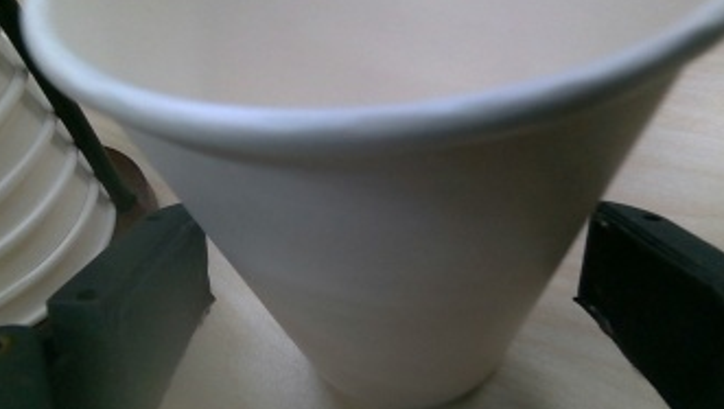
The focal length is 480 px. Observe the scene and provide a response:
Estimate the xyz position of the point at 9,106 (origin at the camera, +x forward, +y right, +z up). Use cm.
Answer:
(11.8, -9.0, 2.5)

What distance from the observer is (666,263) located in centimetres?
7.4

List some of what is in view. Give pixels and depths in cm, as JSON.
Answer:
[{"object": "cup", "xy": [381, 206], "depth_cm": 5.0}]

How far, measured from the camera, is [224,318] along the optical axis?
14.7cm

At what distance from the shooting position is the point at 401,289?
2.58 inches

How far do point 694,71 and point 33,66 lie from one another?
243 millimetres

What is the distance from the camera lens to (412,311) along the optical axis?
7.2cm

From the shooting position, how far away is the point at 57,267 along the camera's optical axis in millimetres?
137

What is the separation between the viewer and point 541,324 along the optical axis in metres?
0.14

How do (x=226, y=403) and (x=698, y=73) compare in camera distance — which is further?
(x=698, y=73)

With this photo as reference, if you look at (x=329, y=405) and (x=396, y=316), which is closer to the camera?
(x=396, y=316)

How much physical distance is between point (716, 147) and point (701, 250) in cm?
12.5

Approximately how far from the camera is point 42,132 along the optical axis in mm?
130

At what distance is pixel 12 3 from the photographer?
11.4cm

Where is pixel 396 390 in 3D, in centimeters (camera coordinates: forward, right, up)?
(10.8, 0.8, -4.2)

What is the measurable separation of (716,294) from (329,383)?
93mm

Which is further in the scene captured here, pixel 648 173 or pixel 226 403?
pixel 648 173

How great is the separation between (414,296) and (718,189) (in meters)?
0.15
